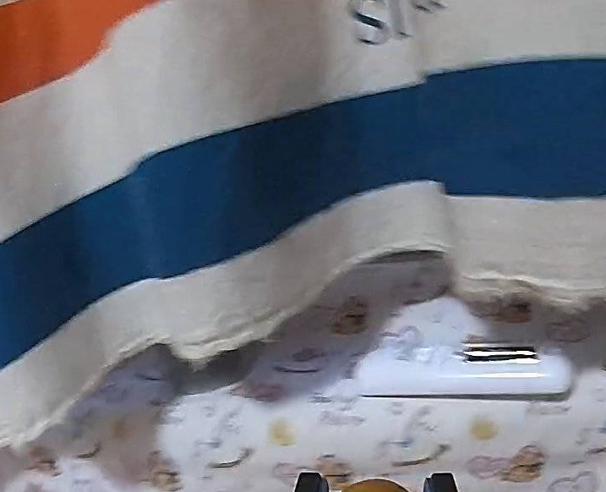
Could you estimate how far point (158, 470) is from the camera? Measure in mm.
358mm.
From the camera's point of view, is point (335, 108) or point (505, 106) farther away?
Point (335, 108).
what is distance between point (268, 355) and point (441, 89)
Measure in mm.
259mm.
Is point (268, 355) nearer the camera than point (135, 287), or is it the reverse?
Point (135, 287).
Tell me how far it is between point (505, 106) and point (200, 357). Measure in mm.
196mm.
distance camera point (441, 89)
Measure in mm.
241mm.
